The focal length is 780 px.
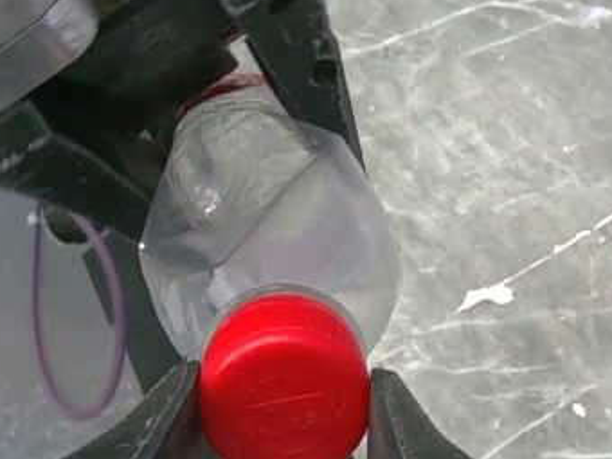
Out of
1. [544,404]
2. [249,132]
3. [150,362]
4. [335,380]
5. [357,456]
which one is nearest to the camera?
[335,380]

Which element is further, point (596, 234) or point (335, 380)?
point (596, 234)

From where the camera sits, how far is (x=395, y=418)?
111mm

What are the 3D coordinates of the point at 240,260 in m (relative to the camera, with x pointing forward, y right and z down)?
(0.177, -0.015, 0.007)

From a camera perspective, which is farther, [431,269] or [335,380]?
[431,269]

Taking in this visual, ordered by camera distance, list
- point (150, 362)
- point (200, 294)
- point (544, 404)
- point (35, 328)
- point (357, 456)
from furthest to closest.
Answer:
point (35, 328), point (150, 362), point (357, 456), point (544, 404), point (200, 294)

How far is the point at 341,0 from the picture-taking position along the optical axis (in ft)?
1.845

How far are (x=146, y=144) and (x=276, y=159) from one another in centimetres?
4.6

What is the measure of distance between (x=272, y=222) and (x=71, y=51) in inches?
2.64

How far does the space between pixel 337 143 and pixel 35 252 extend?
1.577 ft

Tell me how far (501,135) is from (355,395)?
378mm

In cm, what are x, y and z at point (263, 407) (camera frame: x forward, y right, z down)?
(13.2, -0.7, 3.0)

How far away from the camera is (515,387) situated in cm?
44.3

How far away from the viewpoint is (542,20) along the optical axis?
49.0 cm

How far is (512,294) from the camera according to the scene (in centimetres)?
45.7

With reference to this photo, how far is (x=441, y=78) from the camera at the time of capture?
1.681 ft

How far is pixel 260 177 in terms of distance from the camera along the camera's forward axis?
0.638 feet

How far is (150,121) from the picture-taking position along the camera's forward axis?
0.226 meters

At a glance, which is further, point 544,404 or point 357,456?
point 357,456

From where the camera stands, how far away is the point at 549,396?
17.05 inches

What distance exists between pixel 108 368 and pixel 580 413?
33.1cm

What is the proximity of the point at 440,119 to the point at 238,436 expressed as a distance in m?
0.399

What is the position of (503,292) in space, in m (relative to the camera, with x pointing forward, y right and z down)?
(0.460, 0.117, 0.038)
